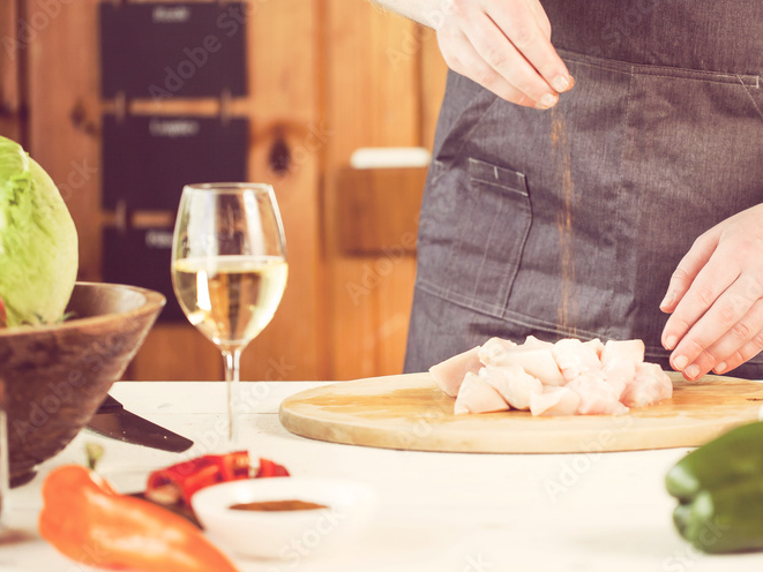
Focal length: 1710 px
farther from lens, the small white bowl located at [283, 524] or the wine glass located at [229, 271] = the wine glass
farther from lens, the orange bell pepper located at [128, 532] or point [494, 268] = point [494, 268]
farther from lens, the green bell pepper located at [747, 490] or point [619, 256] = point [619, 256]
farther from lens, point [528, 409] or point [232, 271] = point [528, 409]
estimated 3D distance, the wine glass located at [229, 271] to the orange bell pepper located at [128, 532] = 0.25 m
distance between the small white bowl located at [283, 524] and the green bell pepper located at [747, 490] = 0.28 m
